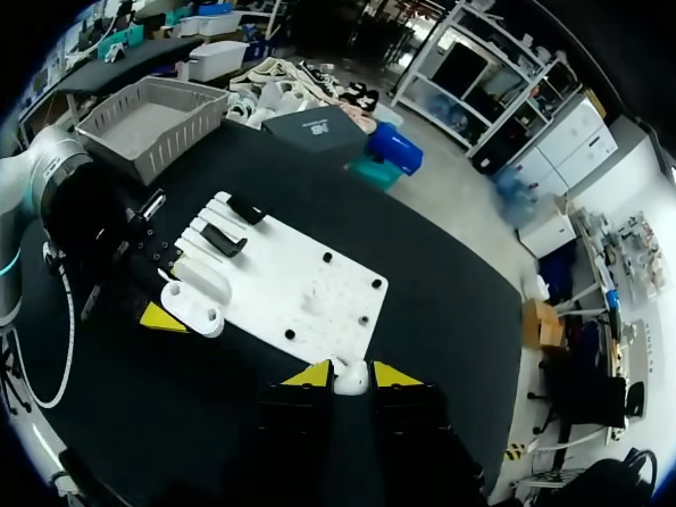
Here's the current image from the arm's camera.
Q1. Do you think the surface at (448, 92) or the surface at (284, 85) is closer to the camera?
A1. The surface at (284, 85).

Q2. Who's closer to the camera, the board at (277, 280) or the surface at (273, 182)?
A2. The board at (277, 280).

Q3. Please give distance of the surface at (378, 172) from the board at (277, 280). Report lengths in cm.
A3. Approx. 107.8cm.

Q4. Using depth, how far is the surface at (284, 85) from the surface at (448, 92) (cm)?
A4. Approx. 229.7cm.

Q5. Is the distance from the camera to the surface at (270, 381) smaller than the distance from the camera to the surface at (523, 271)? Answer yes or no.
A5. Yes.

Q6. What's the range from the camera to the surface at (378, 172) (cm)?
A6. Approx. 122.7cm.

